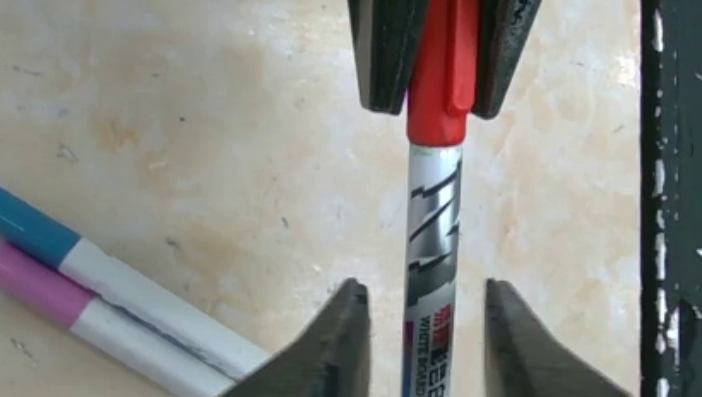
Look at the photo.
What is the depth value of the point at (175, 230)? 0.250 meters.
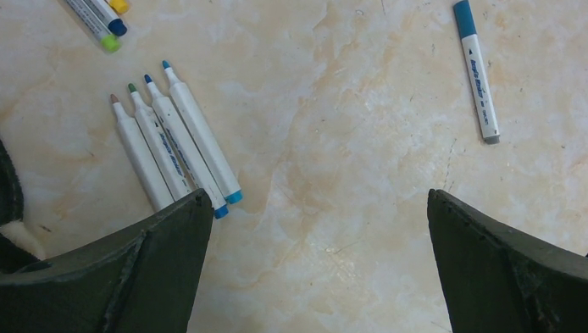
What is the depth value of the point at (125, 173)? 0.261 meters.
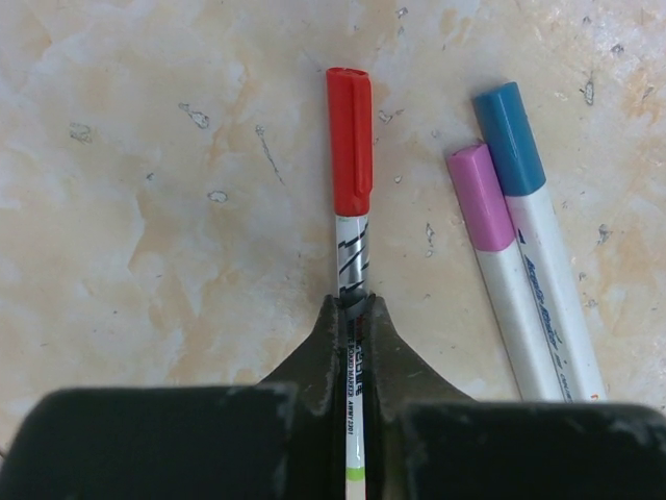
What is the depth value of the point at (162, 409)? 0.034 meters.
